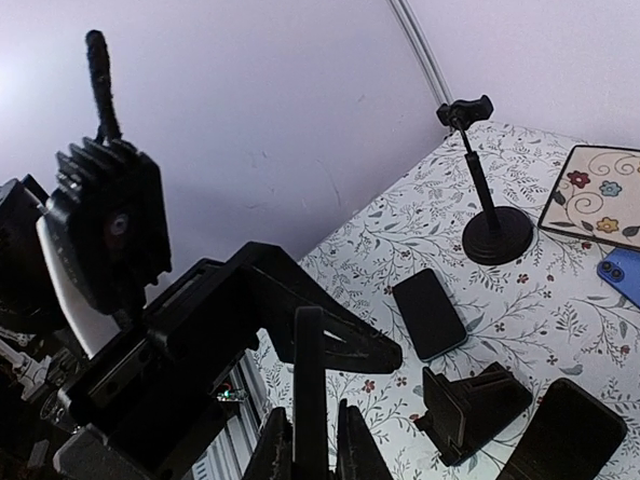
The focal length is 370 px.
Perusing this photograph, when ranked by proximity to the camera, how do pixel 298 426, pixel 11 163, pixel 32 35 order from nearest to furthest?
1. pixel 298 426
2. pixel 32 35
3. pixel 11 163

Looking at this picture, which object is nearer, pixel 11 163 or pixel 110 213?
pixel 110 213

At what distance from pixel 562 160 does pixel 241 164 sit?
611 millimetres

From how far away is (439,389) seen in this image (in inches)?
11.87

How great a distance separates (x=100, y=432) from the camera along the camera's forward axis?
103 mm

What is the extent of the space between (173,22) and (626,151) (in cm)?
81.8

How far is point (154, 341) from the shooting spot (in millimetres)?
137

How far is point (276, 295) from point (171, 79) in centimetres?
59.6

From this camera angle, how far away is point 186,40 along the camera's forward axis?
22.78 inches

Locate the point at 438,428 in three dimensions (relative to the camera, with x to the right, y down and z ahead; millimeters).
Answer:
(124, 197, 336)

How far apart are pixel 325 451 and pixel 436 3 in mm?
798

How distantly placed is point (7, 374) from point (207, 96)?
4.07m

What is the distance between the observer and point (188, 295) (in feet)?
0.50

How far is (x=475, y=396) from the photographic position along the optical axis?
0.30 meters

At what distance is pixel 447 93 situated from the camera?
0.81 meters

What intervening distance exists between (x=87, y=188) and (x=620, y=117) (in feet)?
2.24

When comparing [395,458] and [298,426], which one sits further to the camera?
[395,458]

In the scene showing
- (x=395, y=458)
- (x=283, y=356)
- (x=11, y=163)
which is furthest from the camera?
(x=11, y=163)

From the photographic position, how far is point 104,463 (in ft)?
0.29

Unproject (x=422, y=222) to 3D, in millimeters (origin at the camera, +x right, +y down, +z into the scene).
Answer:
(182, -30, 637)

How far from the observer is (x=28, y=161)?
0.53 metres

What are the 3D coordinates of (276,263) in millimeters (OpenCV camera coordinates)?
(-20, 11, 167)

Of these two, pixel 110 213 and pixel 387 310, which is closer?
pixel 110 213
